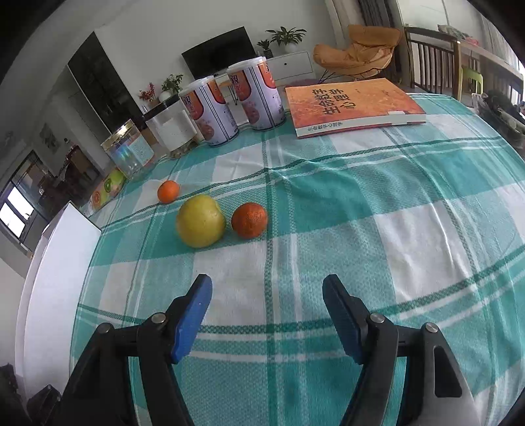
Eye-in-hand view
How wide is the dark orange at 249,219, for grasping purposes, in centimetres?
about 3.3 centimetres
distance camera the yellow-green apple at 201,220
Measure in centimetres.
about 17.0 centimetres
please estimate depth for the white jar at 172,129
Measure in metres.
about 0.318 metres
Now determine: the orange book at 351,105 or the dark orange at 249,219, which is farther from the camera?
the orange book
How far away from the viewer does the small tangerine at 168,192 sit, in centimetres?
about 26.0 centimetres
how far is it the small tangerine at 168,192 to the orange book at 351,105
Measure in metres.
about 0.291 metres
